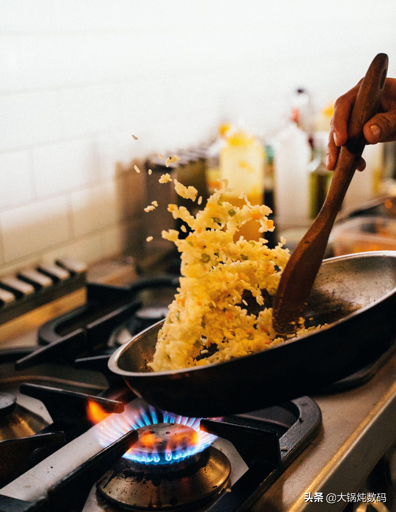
How long would a straight line from the blurred bottle at (x=244, y=175) to the burner cap at (x=164, y=443) be (cm)? Roughly is fine.
79
Can I get the width of the wooden spoon (cm)? Roughly is fine.
6
Pick the nearer of the olive oil bottle at (x=318, y=177) and the yellow rice pile.
yellow rice pile
Looking at the yellow rice pile, how wide is it (cm)? Roughly is fine.
14
